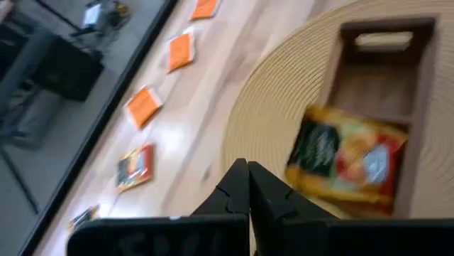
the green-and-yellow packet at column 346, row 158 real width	8 centimetres.
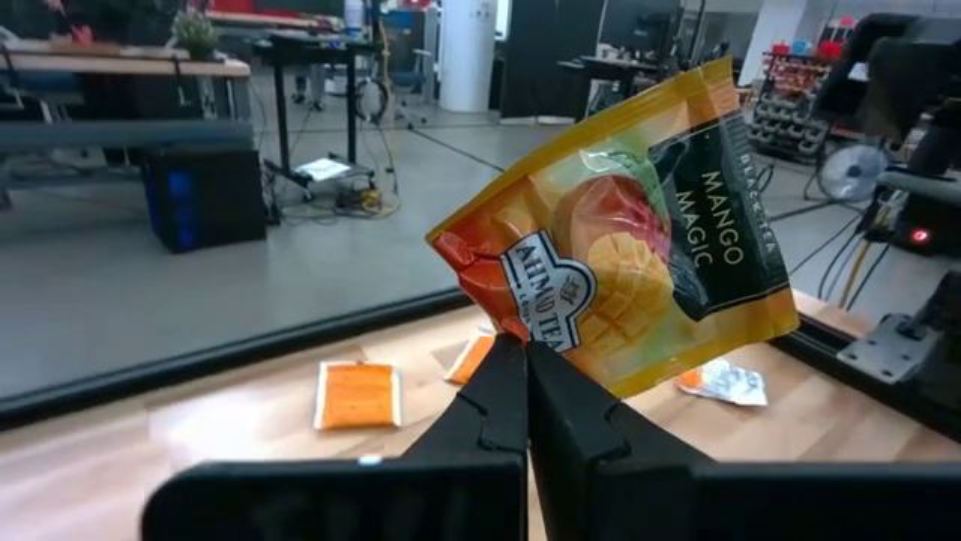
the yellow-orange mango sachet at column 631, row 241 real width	7 centimetres.
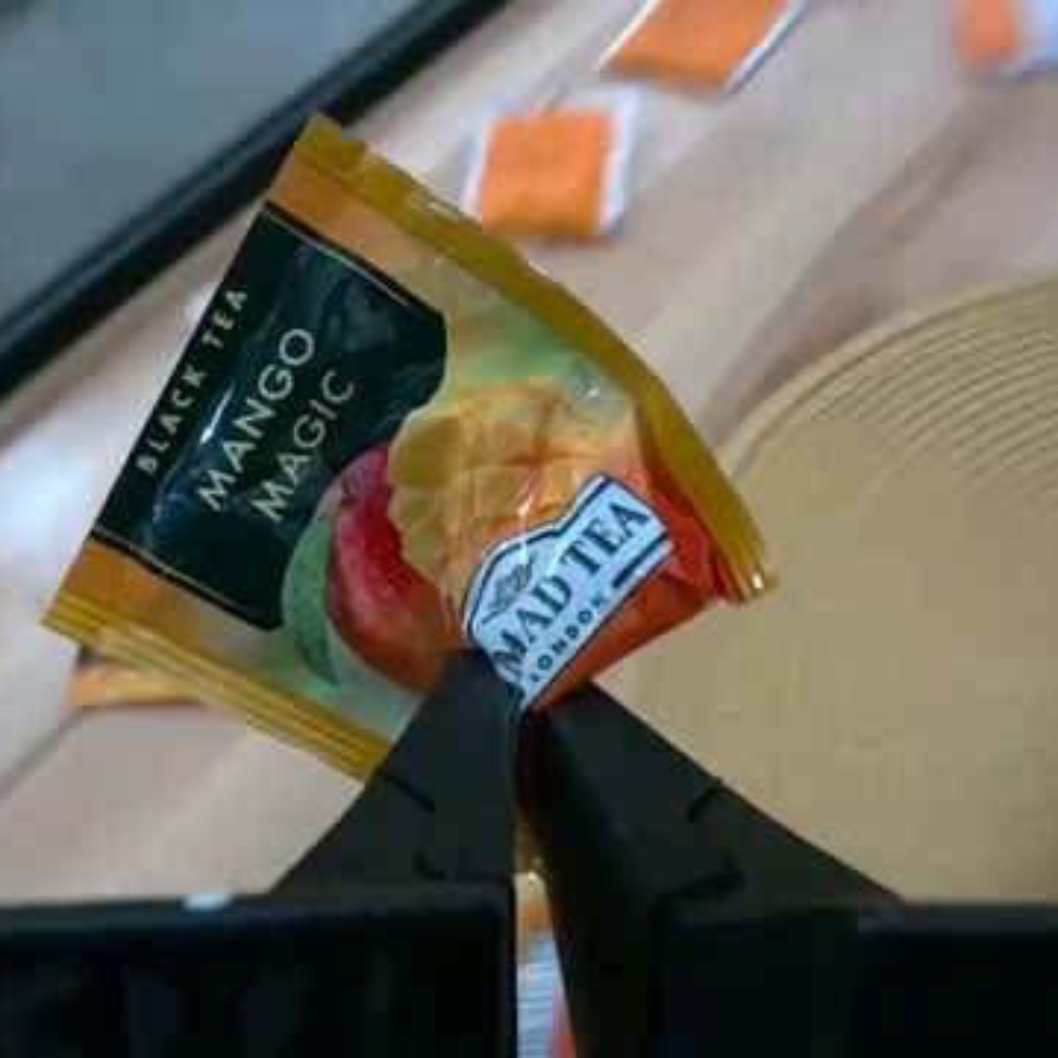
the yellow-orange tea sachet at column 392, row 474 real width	6 centimetres.
